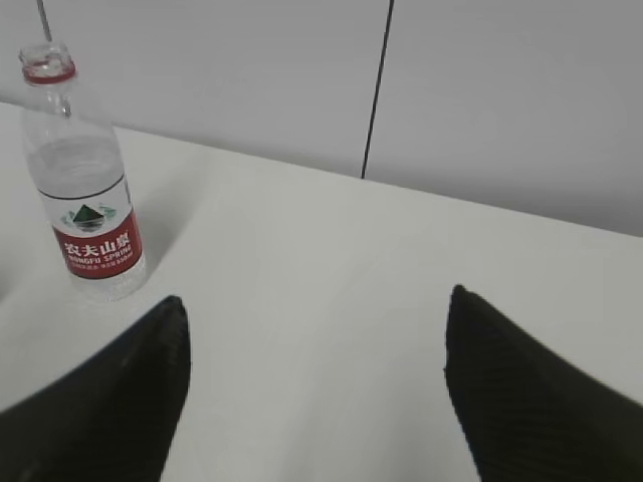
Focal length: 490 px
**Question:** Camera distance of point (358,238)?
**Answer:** Its depth is about 53.6 centimetres.

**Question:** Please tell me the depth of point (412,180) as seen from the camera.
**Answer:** Around 64.6 centimetres.

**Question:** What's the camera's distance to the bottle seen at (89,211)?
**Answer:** 37.2 centimetres or so.

